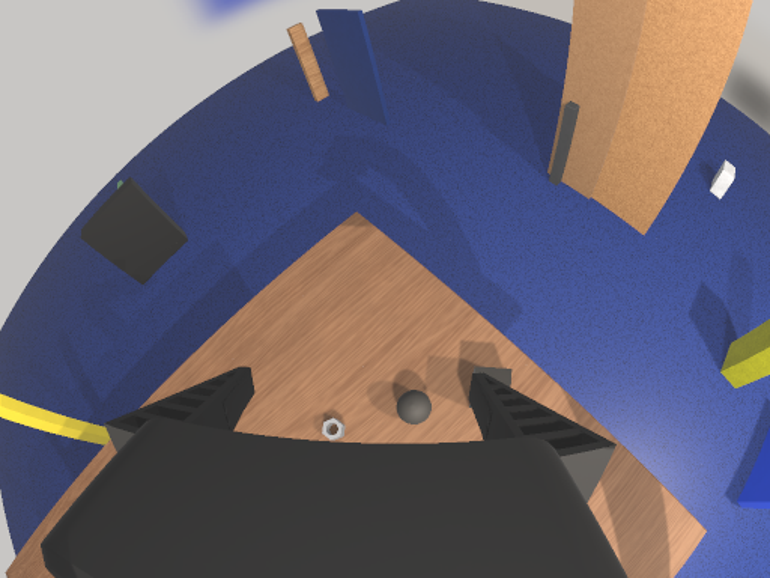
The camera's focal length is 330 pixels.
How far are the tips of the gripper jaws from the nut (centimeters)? 31.2 centimeters.
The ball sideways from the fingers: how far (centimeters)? Right by 4.3 centimeters.
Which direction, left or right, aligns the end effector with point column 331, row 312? Left.
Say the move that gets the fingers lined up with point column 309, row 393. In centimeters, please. Left by 9.6 centimeters, then down by 18.1 centimeters.
